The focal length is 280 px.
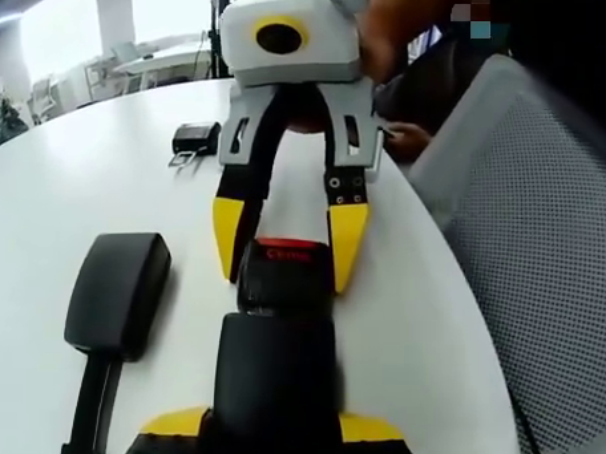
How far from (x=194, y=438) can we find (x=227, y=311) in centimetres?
8.7

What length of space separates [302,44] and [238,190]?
9.4 cm

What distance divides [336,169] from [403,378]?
12.0 cm

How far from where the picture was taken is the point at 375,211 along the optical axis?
0.764 ft

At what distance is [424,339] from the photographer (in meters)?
0.148

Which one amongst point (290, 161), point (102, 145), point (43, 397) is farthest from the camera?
point (102, 145)

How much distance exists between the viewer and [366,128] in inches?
6.13

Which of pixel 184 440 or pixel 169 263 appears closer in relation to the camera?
pixel 184 440

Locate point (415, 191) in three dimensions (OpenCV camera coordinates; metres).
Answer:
(0.123, -0.042, 0.293)

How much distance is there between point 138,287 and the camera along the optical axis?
0.414 feet

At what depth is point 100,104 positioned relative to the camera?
1.710ft

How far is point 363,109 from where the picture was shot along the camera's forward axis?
0.158 meters

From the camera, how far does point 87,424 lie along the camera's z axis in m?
0.081

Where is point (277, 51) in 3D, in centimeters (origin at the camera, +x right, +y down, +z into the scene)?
(-1.1, -10.1, 13.7)

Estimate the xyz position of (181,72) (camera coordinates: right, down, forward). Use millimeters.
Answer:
(-991, -1420, 2051)

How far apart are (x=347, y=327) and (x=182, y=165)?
8.55 inches

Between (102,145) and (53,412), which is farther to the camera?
(102,145)

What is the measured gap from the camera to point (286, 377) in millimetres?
94

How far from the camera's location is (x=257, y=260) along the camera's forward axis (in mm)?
144

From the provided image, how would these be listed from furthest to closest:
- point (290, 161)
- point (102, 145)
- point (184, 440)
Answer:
point (102, 145)
point (290, 161)
point (184, 440)

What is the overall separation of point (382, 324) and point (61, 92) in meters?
4.759

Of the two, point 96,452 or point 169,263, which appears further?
point 169,263
